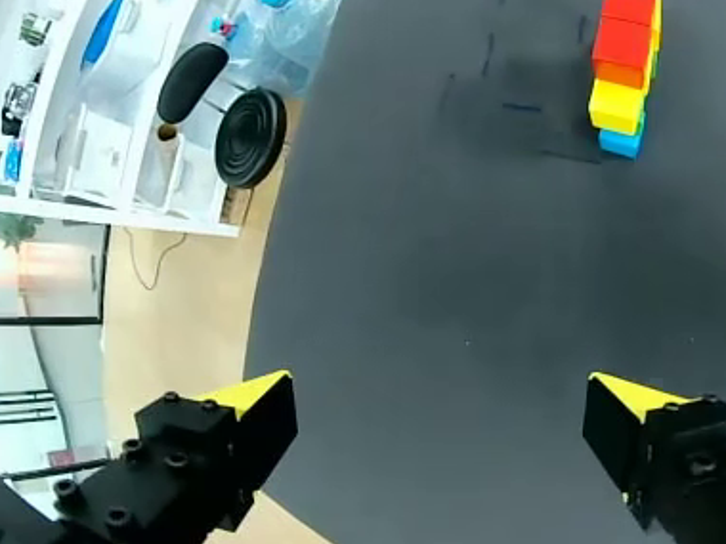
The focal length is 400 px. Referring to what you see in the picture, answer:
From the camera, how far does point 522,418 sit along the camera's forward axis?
11.86 inches

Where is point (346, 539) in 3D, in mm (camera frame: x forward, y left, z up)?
(410, 35, -323)

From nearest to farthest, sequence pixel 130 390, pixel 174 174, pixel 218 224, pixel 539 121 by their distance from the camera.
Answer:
pixel 539 121 → pixel 174 174 → pixel 218 224 → pixel 130 390

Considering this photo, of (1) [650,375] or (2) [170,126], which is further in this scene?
(2) [170,126]

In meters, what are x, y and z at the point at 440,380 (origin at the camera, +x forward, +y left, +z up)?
(0.345, -0.066, -0.098)

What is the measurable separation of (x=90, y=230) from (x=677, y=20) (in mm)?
3476

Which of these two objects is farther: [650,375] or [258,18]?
[258,18]

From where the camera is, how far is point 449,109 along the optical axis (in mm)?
341

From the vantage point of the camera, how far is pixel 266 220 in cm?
159.2

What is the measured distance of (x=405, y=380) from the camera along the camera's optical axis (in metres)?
0.365

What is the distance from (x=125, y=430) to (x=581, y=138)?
3.463 metres

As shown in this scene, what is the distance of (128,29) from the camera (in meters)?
0.961

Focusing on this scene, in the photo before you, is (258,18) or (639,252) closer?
(639,252)

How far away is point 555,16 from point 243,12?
124.9 cm

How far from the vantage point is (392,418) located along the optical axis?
1.225 ft

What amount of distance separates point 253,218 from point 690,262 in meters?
1.597

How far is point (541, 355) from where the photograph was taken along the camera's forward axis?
0.294 metres

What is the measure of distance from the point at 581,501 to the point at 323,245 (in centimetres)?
35.2

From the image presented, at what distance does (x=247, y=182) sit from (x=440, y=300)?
0.915 meters

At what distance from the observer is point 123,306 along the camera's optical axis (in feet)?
8.253

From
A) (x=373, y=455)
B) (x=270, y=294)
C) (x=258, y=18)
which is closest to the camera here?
(x=373, y=455)

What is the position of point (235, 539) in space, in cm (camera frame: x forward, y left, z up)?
(177.4, 76.1, -145.7)

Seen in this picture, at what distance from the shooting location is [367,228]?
0.391 meters
